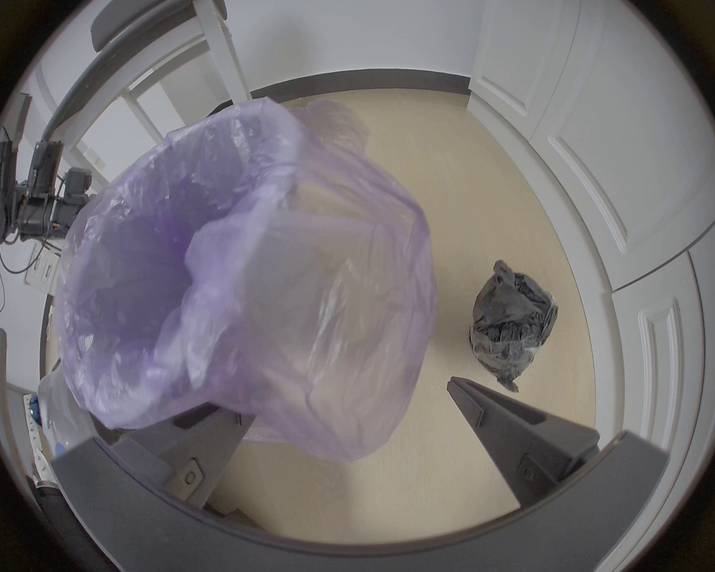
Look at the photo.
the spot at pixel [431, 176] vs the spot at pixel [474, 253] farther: The spot at pixel [431, 176]
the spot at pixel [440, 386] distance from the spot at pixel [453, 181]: 41 cm
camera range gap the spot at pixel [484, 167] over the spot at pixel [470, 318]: 12 cm
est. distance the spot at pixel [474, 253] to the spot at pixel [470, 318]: 12 cm
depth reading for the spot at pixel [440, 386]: 24 cm
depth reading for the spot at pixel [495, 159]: 40 cm
